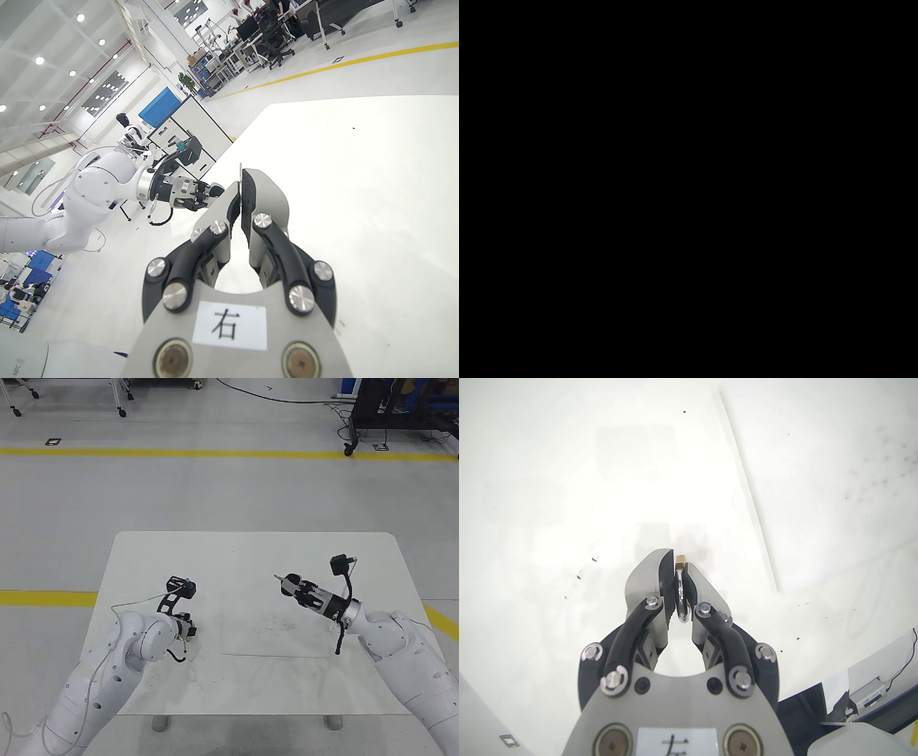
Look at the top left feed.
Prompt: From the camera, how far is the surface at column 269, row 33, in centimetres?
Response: 374.5 centimetres

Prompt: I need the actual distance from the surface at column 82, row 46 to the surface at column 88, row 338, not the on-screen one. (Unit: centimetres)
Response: 613.1 centimetres

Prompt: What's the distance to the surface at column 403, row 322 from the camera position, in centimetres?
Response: 14.5 centimetres

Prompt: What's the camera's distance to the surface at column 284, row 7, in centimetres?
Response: 362.2 centimetres

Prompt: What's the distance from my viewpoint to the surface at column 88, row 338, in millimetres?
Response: 1909 millimetres

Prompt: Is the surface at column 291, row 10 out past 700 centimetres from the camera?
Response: no

